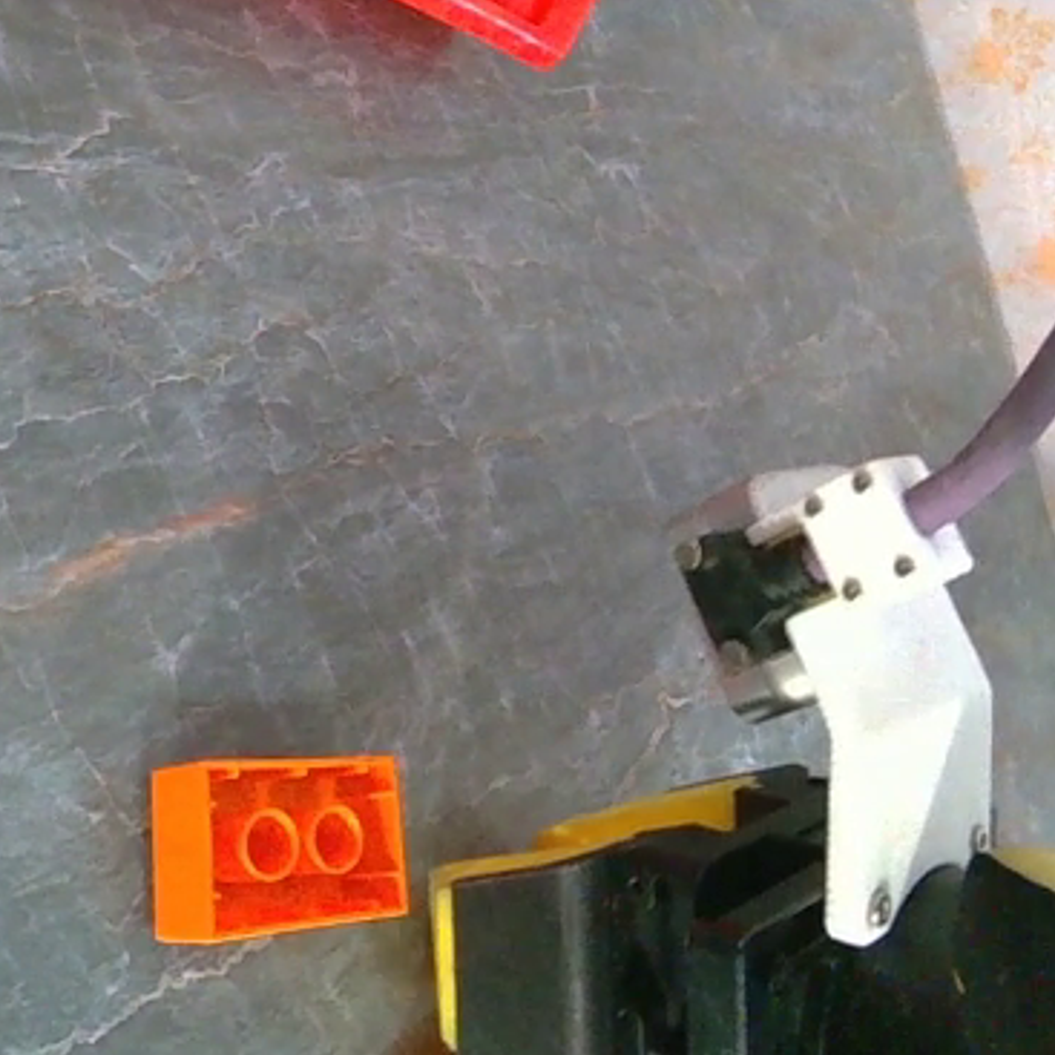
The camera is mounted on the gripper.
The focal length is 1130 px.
1. Does the orange square brick at (263, 843) span more than 1 cm in width?
Yes.
2. State which way the orange square brick at (263, 843) must move sideways for it to be horizontally centred in the photo.
Right.
